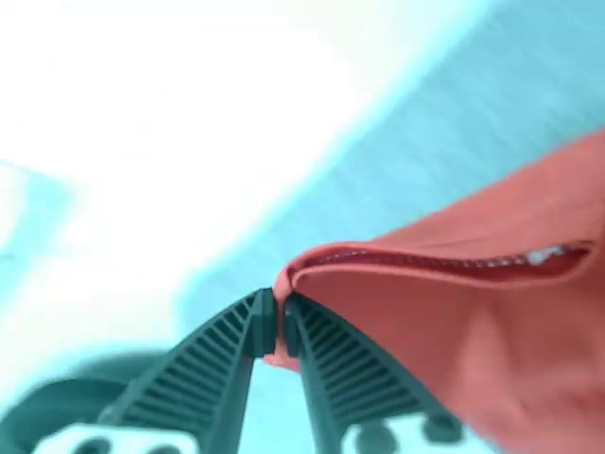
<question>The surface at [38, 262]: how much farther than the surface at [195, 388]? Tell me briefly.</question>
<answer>Just about 0.470 m.</answer>
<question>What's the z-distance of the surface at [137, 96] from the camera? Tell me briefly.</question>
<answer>That's 0.428 m.</answer>
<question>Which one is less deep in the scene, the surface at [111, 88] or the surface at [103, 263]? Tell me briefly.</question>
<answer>The closer one is the surface at [111, 88].</answer>
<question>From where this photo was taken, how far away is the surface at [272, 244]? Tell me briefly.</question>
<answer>0.558 m.</answer>
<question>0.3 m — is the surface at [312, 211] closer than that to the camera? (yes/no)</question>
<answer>No</answer>
